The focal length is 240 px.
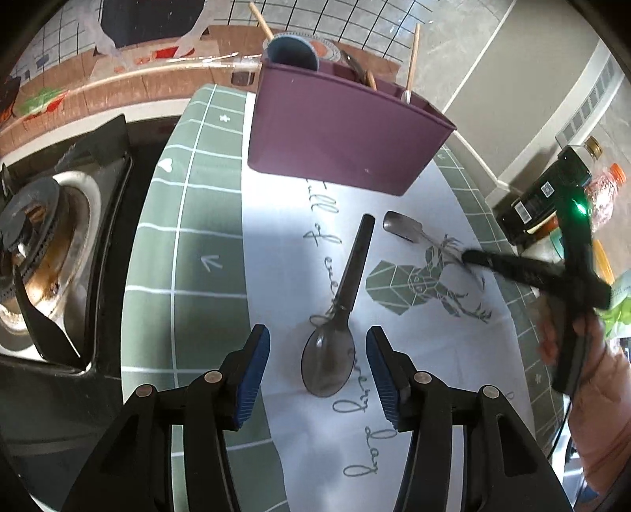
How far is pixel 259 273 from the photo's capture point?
166mm

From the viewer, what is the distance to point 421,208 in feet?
0.878

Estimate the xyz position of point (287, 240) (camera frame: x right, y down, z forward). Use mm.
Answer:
(-22, -20, 187)

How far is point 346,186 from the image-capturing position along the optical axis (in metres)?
0.240

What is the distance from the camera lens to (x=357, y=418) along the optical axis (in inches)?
5.25

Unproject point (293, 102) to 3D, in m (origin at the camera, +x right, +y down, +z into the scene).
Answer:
(-0.017, -0.124, 0.152)

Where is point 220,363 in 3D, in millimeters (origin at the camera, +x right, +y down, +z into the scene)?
(-56, 56, 125)

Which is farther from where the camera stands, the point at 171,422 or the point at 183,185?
the point at 183,185

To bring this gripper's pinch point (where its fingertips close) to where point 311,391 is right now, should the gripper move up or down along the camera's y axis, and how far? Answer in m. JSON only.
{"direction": "down", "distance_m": 0.041}

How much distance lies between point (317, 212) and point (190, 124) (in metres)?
0.171

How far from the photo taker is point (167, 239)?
141 millimetres

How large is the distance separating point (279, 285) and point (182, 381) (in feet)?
0.297

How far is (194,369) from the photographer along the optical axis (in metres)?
0.114

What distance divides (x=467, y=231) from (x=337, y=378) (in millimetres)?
267

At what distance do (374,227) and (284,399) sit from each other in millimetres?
169

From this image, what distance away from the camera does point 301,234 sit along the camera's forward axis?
19.4cm

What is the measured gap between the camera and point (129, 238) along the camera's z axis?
0.138m

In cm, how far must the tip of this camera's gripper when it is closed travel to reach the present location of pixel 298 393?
4.3

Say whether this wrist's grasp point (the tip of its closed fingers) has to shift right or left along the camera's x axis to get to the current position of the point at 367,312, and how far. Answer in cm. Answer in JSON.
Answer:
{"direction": "right", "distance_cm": 3.9}

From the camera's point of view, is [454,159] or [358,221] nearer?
[358,221]

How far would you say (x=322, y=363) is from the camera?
14.2 cm

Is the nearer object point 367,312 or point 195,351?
point 195,351

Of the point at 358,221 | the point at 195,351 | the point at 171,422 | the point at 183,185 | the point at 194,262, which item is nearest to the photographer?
the point at 171,422

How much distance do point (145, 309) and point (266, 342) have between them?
7.5 centimetres

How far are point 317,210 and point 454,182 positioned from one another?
26.1 cm

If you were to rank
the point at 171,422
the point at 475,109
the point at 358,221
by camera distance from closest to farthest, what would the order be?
the point at 171,422 < the point at 358,221 < the point at 475,109

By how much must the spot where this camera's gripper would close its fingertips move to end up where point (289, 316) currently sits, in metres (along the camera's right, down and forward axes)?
(-0.017, -0.002, 0.027)
